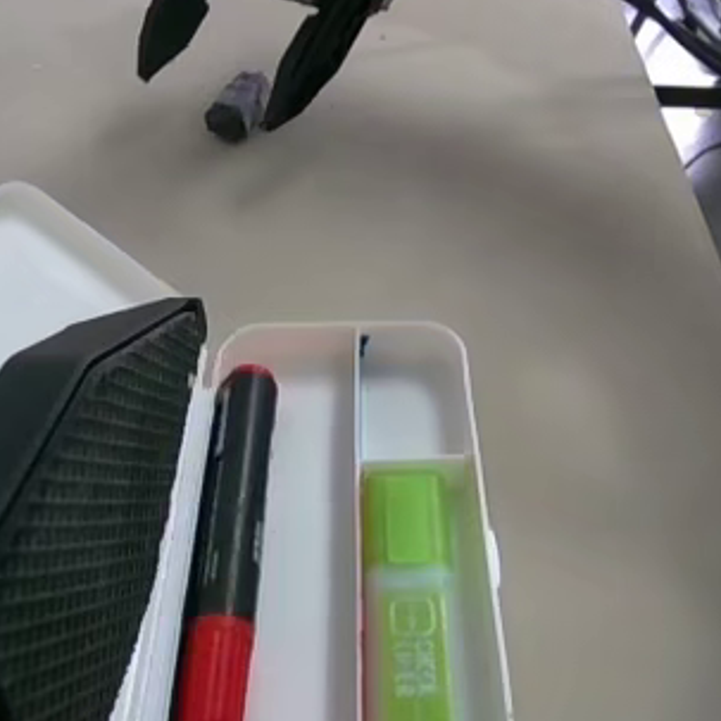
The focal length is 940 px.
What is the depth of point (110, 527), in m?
0.077
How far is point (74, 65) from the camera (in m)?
0.460
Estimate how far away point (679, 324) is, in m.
0.350
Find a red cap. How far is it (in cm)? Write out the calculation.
Location: (217, 660)
Edge pixels: (182, 685), (246, 693)
Size in the image = √((246 − 182)² + (693 − 685)²) = 64 px
True size ≈ 1.6 cm
Distance from the camera = focal length × true size ÷ size in the image = 940 × 1.6 ÷ 64 = 23.5 cm
